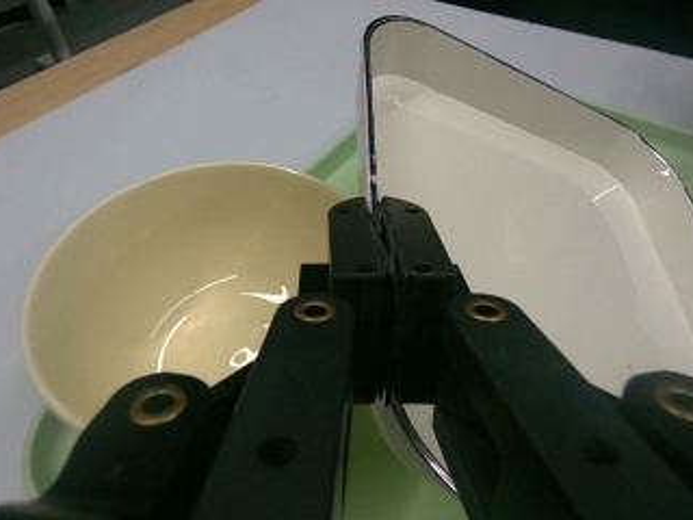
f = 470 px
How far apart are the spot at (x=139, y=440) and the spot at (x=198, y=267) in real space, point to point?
6.9 inches

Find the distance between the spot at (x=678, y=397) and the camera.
2.4 inches

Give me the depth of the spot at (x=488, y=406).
2.5 inches

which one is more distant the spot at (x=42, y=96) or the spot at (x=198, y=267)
The spot at (x=42, y=96)

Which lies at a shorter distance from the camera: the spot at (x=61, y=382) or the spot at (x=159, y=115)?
The spot at (x=61, y=382)

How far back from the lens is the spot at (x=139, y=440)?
2.2 inches

